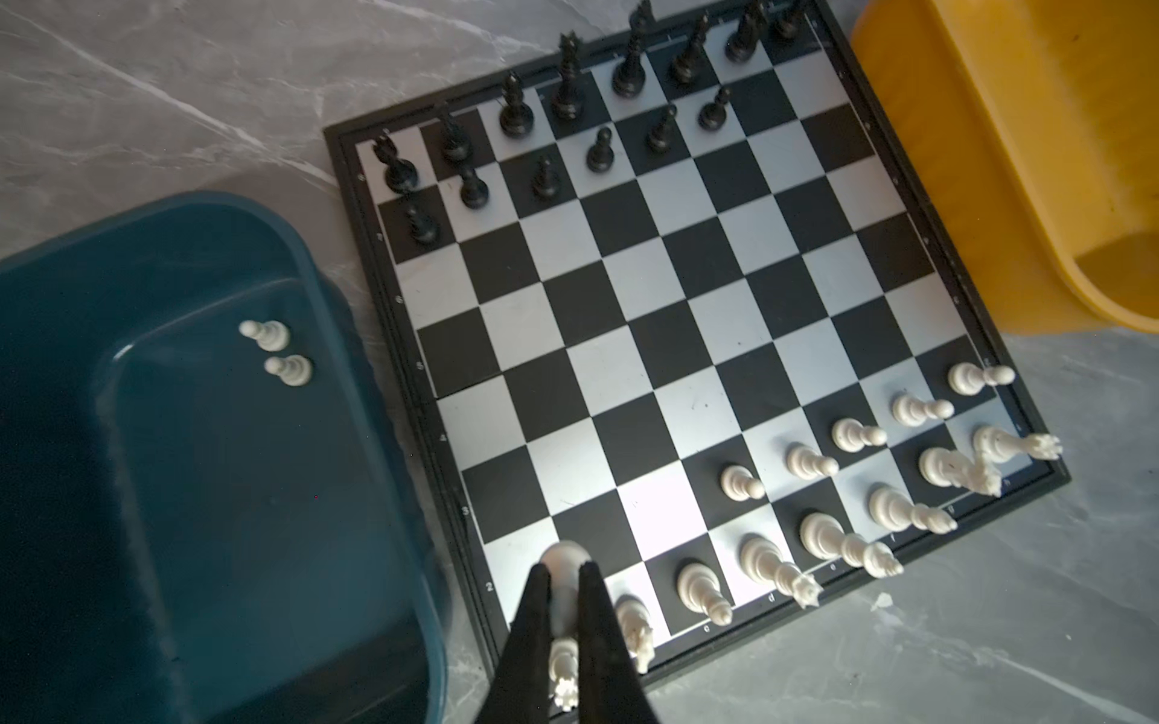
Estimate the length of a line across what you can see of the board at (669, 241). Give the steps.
Physical size ≈ 31.6 cm
Opposite edges: (604, 38), (792, 617)
Apparent size = √((792 - 604)² + (617 - 38)²) = 609 px
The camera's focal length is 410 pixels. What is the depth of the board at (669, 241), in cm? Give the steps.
Distance = focal length · physical size / apparent size = 410 · 31.6 / 609 = 21.3 cm
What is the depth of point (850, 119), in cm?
24.5
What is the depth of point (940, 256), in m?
0.23
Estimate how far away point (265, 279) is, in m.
0.22
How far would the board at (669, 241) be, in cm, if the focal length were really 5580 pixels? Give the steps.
Distance = focal length · physical size / apparent size = 5580 · 31.6 / 609 = 289.5 cm
